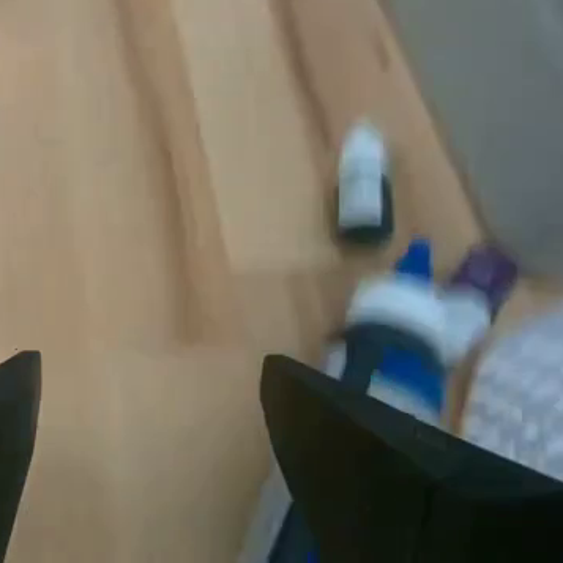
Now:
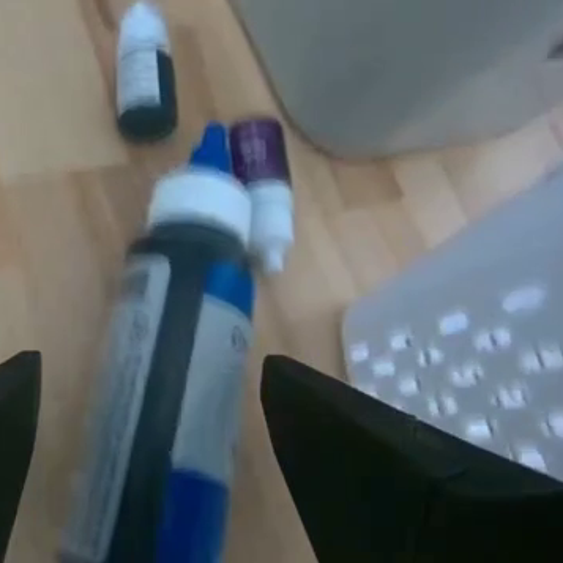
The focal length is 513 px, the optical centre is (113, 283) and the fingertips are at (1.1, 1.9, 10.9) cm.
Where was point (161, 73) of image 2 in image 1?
[383, 197]
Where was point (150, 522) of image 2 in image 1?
out of view
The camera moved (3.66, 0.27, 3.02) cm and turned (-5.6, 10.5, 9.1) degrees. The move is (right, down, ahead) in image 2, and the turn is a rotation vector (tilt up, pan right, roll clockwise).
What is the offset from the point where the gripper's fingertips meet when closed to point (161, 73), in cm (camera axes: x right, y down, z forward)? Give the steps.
Match in image 1: (383, 197)
Lens distortion: small
With the camera's turn undone = (383, 197) rotated by (5.6, -10.5, -9.1) degrees = (258, 120)
Parallax in x = 258 - 161 = 97 px
Pixels from centre = 258 - 113 = 145 px
Depth = (focal length * move right - pixels from centre * move ahead) / parallax = (513 * 3.66 - 145 * 3.02) / 97 = (1877.58 - 437.9) / 97 = 1439.68 / 97 = 14.8 cm
Right of the camera = (x - centre x) * depth / focal length = (161 - 113) * 14.8 / 513 = 1.4 cm
Down from the camera = (y - centre y) * depth / focal length = (73 - 283) * 14.8 / 513 = -6.1 cm
From the fingertips = (right, down, depth) - fingertips = (1.4, -6.1, 14.8) - (1.1, 1.9, 10.9) = (0.3, -8.0, 3.9) cm
Between the fingers? no
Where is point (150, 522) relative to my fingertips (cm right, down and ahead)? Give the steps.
Match in image 1: out of view, so can't triangulate
Depth: about 9.1 cm
Right of the camera = (x - centre x) * depth / focal length = (150 - 113) * 9.1 / 513 = 0.7 cm
Down from the camera = (y - centre y) * depth / focal length = (522 - 283) * 9.1 / 513 = 4.2 cm
From the fingertips = (right, down, depth) - fingertips = (0.7, 4.2, 9.1) - (1.1, 1.9, 10.9) = (-0.4, 2.3, -1.8) cm
Between the fingers? maybe
